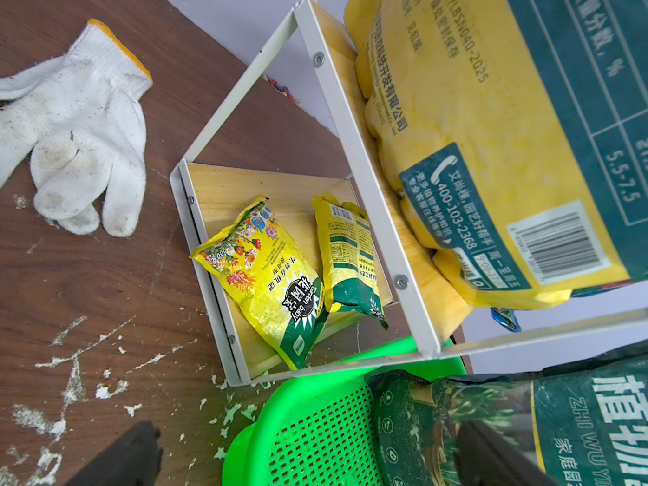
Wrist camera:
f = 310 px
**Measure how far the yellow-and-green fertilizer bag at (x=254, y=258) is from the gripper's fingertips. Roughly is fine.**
20 centimeters.

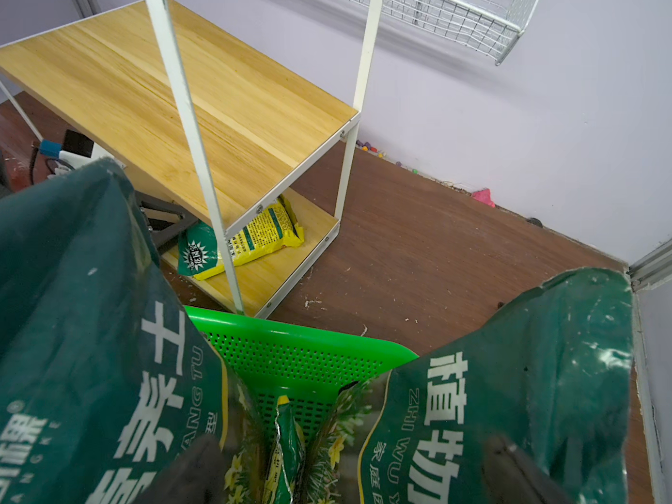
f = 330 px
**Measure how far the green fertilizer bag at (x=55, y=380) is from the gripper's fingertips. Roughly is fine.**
10 centimeters.

